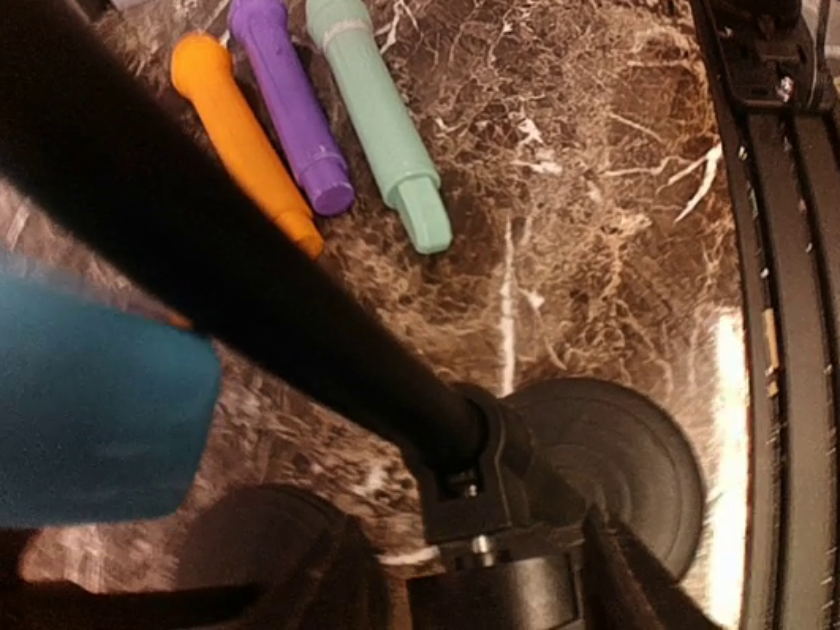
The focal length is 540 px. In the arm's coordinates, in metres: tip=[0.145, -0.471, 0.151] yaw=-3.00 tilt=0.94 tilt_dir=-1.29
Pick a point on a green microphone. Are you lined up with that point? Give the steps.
Green microphone: at (340, 29)
Where the gripper would land if lowered straight down: (472, 540)
Offset right in the picture ≈ -0.100 m
Offset up in the picture ≈ 0.292 m
Picture right, in the arm's axes = (cos(yaw), sin(yaw)) = (cos(-3.00), sin(-3.00)) = (-0.990, -0.141)
Picture up, in the arm's axes = (-sin(yaw), cos(yaw)) = (0.141, -0.990)
Move = offset right * picture right + offset up * picture up = -0.100 * (-0.990, -0.141) + 0.292 * (0.141, -0.990) = (0.140, -0.275) m
Target = tip + move = (0.145, -0.471) + (0.140, -0.275) = (0.285, -0.746) m
Length of the move = sqrt(0.140^2 + (-0.275)^2) = 0.309 m
Lined up (within 0.02 m)? 0.309 >= 0.02, so no
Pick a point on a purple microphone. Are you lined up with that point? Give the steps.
Purple microphone: at (257, 16)
Where the gripper would land if lowered straight down: (472, 540)
Offset right in the picture ≈ -0.175 m
Offset up in the picture ≈ 0.335 m
Picture right, in the arm's axes = (cos(yaw), sin(yaw)) = (cos(-3.00), sin(-3.00)) = (-0.990, -0.141)
Picture up, in the arm's axes = (-sin(yaw), cos(yaw)) = (0.141, -0.990)
Move = offset right * picture right + offset up * picture up = -0.175 * (-0.990, -0.141) + 0.335 * (0.141, -0.990) = (0.220, -0.307) m
Target = tip + move = (0.145, -0.471) + (0.220, -0.307) = (0.365, -0.778) m
Length of the move = sqrt(0.220^2 + (-0.307)^2) = 0.378 m
Lined up (within 0.02 m)? 0.378 >= 0.02, so no
